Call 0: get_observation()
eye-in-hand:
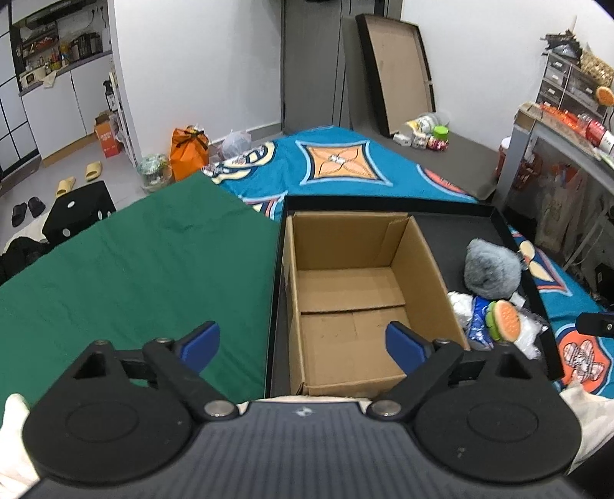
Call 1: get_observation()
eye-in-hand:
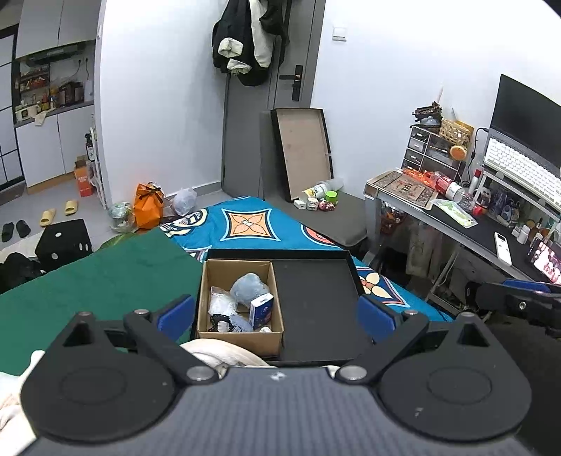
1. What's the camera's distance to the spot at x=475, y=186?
About 72.0 centimeters
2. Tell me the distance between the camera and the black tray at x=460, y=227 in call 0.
About 45.5 centimeters
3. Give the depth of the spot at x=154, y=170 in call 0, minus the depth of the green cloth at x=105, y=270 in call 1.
54.8 centimeters
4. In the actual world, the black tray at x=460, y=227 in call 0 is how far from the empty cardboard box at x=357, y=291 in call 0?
About 25.3 centimeters
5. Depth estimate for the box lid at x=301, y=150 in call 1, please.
About 114.9 centimeters
